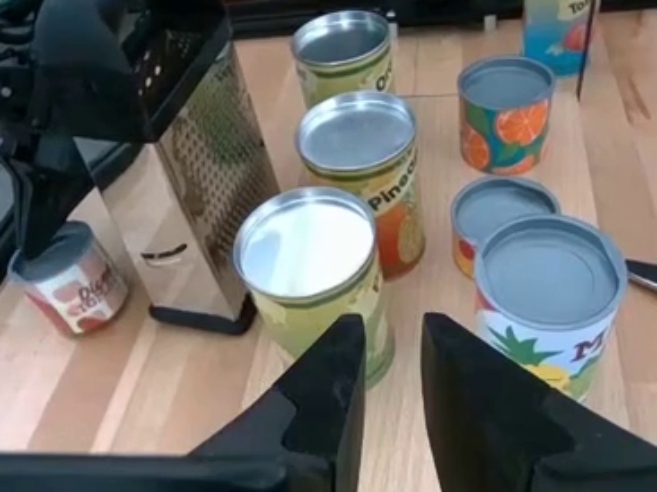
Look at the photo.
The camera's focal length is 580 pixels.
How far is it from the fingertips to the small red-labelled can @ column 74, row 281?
That's about 34.9 cm.
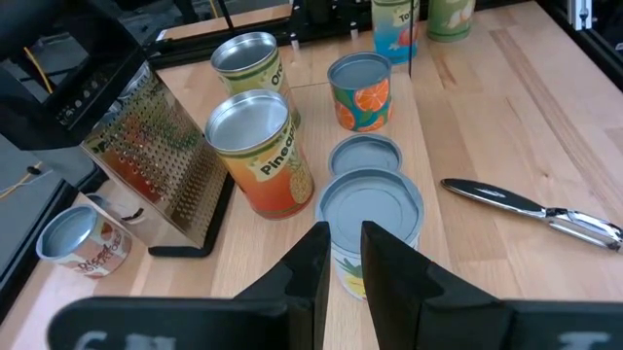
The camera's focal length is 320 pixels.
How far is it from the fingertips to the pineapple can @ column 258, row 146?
That's about 13.0 cm.
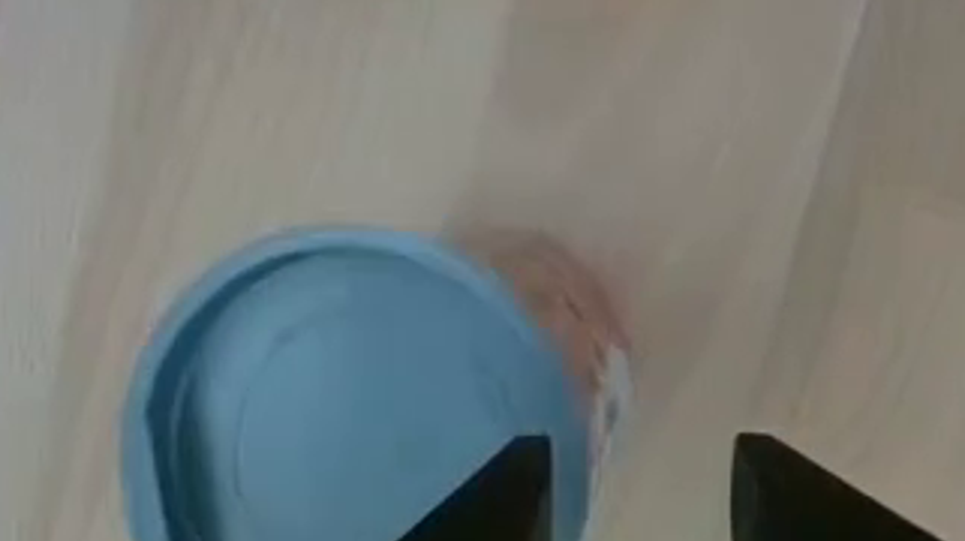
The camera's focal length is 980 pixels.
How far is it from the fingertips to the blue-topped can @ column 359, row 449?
That's about 4.3 cm.
